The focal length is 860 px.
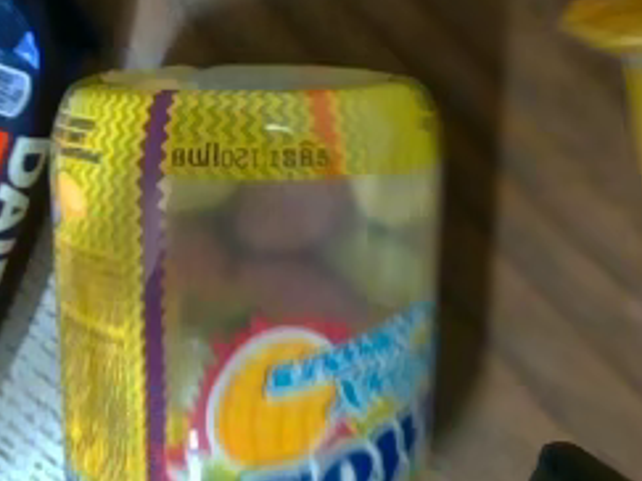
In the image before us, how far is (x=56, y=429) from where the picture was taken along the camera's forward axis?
173 mm

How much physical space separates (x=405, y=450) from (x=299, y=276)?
0.099 feet

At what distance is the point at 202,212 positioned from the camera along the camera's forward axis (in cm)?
10.4

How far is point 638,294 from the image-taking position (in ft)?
0.541

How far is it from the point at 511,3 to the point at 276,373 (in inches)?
3.22

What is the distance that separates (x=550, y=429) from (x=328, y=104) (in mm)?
95

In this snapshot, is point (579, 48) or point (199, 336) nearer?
point (199, 336)

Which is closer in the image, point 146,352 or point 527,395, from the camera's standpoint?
point 146,352

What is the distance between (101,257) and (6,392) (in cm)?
7.7

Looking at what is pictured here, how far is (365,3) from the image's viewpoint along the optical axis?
0.498ft

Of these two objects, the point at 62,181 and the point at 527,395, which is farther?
the point at 527,395

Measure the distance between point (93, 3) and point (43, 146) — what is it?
0.103 feet

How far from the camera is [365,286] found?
4.32 inches

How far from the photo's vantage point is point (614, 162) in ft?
0.521

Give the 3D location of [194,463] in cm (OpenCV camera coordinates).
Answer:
(-1.7, 2.8, 11.0)

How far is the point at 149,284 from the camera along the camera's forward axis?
0.107 metres

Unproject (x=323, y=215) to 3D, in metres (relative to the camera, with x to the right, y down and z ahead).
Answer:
(0.000, -0.003, 0.105)

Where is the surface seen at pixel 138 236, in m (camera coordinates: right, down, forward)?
(-0.023, -0.001, 0.106)

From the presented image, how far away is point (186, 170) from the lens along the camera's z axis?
103 millimetres

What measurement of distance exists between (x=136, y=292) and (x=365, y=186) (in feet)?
0.104

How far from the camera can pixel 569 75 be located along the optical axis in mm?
155
